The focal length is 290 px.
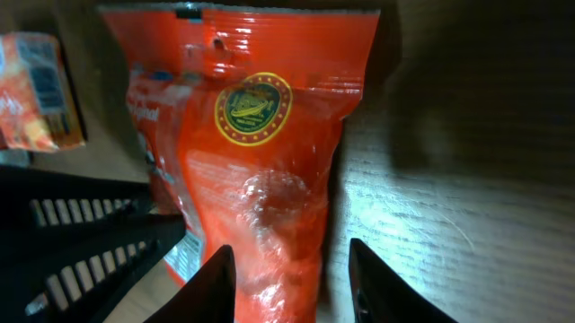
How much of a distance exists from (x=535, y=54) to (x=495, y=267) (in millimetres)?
74

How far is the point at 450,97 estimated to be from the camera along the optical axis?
0.314 feet

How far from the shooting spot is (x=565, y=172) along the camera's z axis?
8.8cm

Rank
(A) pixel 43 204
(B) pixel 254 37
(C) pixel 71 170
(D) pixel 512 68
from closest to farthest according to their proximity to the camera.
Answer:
(D) pixel 512 68 < (B) pixel 254 37 < (A) pixel 43 204 < (C) pixel 71 170

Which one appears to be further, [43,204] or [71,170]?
[71,170]

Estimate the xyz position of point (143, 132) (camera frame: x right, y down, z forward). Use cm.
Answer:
(-6.4, -1.3, 13.1)

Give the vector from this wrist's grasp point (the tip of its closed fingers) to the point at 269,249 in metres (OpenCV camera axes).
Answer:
(-0.006, 0.000, 0.017)

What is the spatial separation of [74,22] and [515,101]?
22.6 cm

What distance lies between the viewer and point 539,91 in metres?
0.085

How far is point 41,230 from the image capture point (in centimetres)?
10.9

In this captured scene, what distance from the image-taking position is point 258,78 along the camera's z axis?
0.376ft

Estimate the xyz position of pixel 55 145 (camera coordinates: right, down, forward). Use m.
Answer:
(-0.152, -0.010, 0.191)

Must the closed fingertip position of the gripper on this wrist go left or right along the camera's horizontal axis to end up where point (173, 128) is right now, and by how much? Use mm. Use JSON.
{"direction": "left", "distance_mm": 45}

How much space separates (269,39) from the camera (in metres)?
0.108

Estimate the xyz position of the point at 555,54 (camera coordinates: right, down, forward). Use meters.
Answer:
(0.076, -0.030, 0.081)

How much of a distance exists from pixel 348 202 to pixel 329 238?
0.073ft

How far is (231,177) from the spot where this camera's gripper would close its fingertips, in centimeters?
3.7

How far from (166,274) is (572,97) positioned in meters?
0.238

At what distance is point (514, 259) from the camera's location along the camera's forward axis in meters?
0.102

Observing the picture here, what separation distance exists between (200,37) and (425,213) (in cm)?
11.3

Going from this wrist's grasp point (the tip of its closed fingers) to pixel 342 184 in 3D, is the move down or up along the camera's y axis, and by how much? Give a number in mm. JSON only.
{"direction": "up", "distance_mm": 25}

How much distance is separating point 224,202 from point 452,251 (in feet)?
0.295

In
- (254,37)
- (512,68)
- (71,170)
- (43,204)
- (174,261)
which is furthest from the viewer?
(71,170)

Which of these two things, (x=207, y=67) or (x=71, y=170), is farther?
(x=71, y=170)

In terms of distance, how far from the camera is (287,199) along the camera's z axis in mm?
105

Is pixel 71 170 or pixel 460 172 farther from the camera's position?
pixel 71 170

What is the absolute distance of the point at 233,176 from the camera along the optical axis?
107mm
